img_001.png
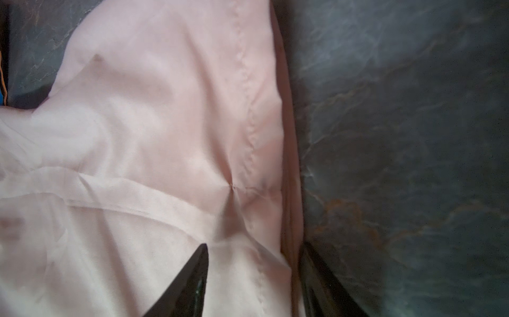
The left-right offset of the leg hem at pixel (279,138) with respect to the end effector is sixteen millimetres to the right.
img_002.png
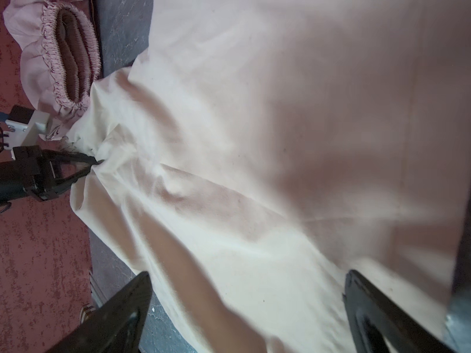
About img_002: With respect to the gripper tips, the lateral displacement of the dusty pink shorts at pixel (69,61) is two hundred ninety millimetres to the left.
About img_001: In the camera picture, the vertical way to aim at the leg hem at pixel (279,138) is up.
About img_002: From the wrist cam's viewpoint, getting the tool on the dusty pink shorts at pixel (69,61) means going up.
